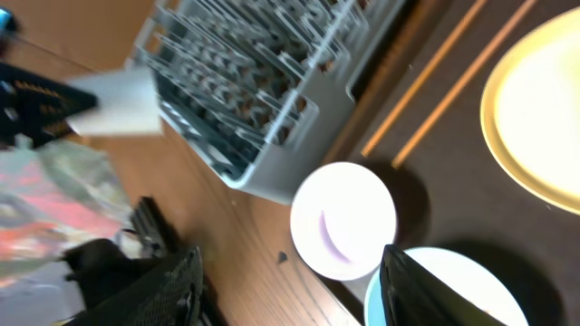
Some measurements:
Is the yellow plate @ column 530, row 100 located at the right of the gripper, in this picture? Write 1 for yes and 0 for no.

1

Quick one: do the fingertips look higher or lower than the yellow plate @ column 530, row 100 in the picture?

lower

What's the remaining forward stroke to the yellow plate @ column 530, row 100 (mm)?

196 mm

